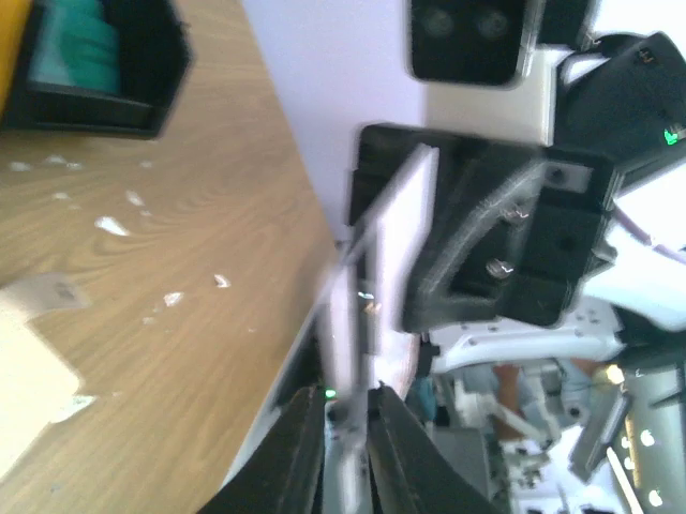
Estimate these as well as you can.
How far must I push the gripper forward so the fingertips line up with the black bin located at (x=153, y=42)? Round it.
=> 25 centimetres.
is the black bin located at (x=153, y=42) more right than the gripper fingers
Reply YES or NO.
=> NO.
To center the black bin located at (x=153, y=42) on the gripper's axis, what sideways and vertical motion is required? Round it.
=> 13 centimetres to the left / 8 centimetres up.
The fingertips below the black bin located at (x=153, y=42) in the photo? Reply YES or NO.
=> YES.
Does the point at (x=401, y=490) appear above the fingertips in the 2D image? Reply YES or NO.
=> NO.
